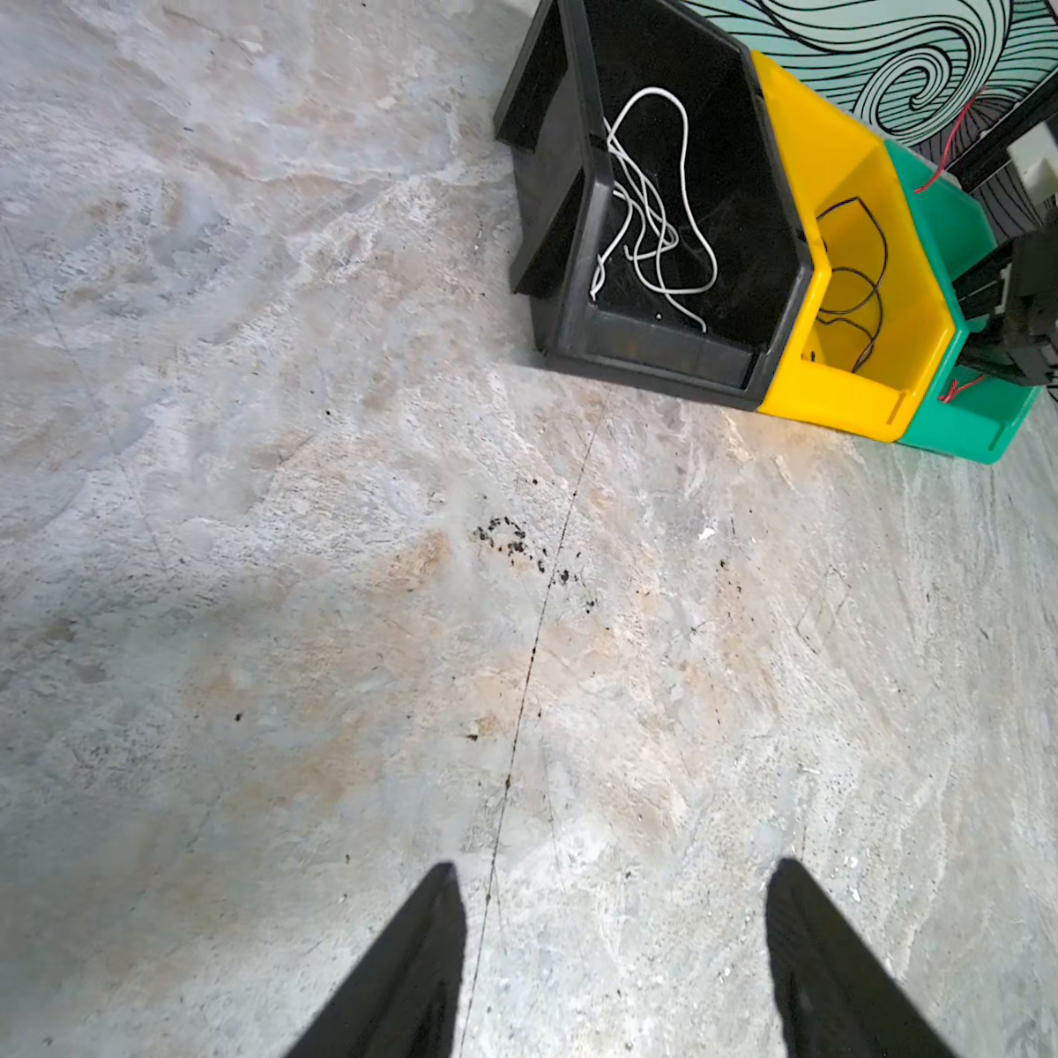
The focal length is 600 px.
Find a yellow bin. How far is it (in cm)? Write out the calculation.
Position in the image: (823, 391)
Endpoints: (853, 118), (857, 434)
Apparent span = √((857 − 853)² + (434 − 118)²) = 316 px
Real span ≈ 18.6 cm
Depth = focal length × real span ÷ apparent span = 600 × 18.6 ÷ 316 = 35.3 cm
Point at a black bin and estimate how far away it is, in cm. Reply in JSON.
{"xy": [729, 361], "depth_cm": 28.8}
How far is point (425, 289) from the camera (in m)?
0.26
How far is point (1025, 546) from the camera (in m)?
0.49
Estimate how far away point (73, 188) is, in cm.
19.6
